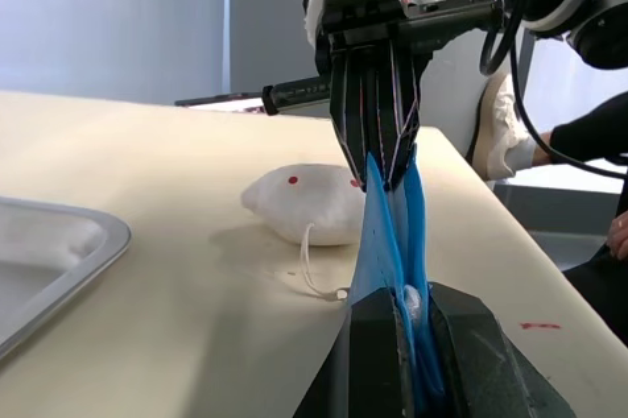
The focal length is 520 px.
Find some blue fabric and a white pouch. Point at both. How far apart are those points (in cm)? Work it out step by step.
Blue fabric: at (388, 244), depth: about 10.2 cm
White pouch: at (308, 202), depth: about 29.2 cm
Gap in the image plane: about 4.3 cm
Depth gap = 29.2 - 10.2 = 19.0 cm
Total distance = sqrt(gap in the image plane^2 + depth gap^2) = sqrt(4.3^2 + 19.0^2) = 19.5 cm
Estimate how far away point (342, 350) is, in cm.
7.2
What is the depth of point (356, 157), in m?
0.196
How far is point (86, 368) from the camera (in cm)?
19.6
